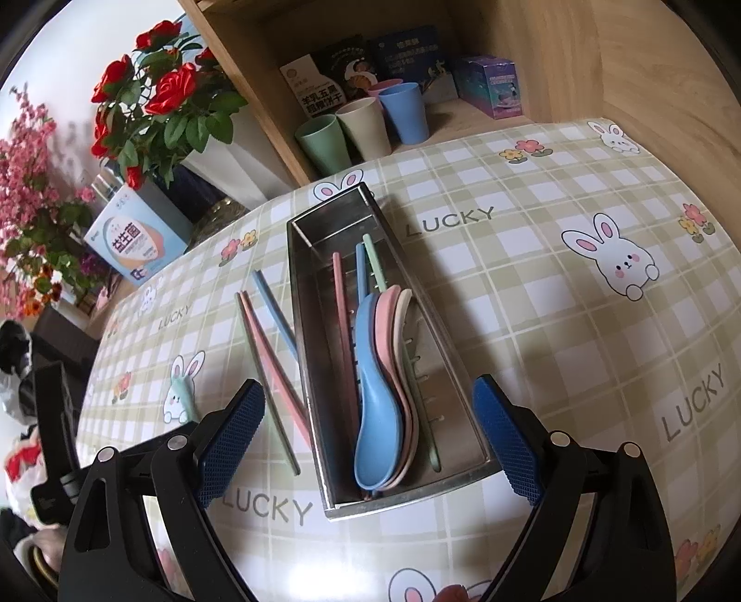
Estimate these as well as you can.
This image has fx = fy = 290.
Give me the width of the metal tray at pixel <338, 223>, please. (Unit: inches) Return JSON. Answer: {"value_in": 3.7}
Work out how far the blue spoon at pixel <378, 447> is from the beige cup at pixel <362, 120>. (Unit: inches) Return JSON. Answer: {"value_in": 17.0}
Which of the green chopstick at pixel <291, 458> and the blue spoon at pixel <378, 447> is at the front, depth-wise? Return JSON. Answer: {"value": "blue spoon"}
